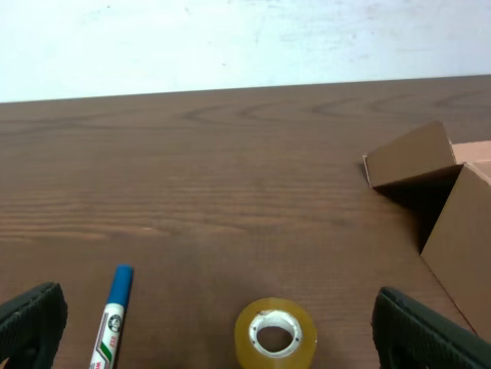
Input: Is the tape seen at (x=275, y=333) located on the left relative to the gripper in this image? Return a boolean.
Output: False
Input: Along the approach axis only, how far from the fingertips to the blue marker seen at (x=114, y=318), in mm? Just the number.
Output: 107
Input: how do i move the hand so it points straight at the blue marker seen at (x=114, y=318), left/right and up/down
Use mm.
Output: 76 to the left; 125 down
